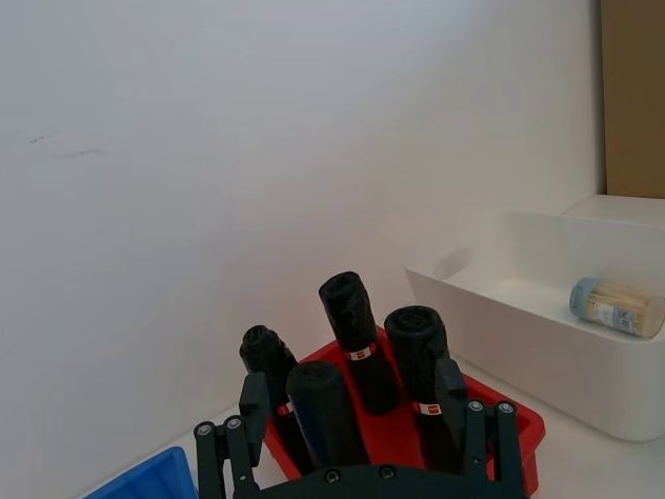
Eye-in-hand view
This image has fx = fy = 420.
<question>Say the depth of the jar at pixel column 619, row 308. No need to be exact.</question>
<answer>Along the camera's viewing axis, the jar at pixel column 619, row 308 is 44 cm out.</answer>
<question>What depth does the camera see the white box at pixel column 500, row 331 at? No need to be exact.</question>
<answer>The white box at pixel column 500, row 331 appears at a camera distance of 41 cm.</answer>
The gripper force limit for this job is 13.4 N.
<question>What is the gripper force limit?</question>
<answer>The gripper force limit is 13.4 N.</answer>
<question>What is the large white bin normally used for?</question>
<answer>It is normally used for storing or holding items.</answer>
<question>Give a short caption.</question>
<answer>A robot gripper faces a tray of black rolls beside a white bin containing a small jar.</answer>
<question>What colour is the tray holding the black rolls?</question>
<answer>The tray is red.</answer>
